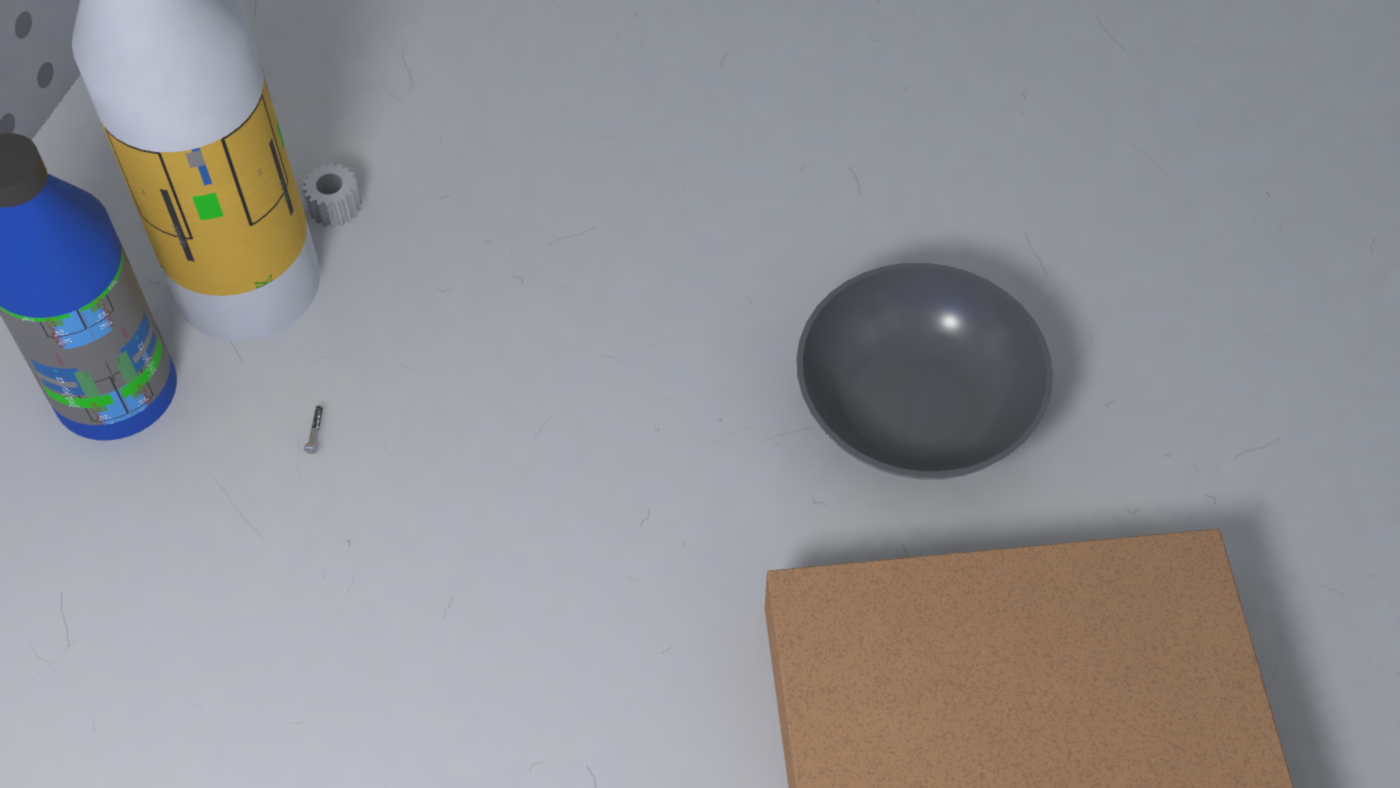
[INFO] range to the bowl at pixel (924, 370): 94 cm
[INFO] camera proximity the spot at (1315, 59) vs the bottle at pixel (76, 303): The bottle at pixel (76, 303)
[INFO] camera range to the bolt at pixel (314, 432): 92 cm
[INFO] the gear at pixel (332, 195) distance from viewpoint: 98 cm
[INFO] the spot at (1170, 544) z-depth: 85 cm
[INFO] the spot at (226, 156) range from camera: 84 cm
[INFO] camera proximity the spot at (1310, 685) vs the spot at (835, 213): The spot at (1310, 685)
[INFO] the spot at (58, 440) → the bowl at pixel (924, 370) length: 43 cm
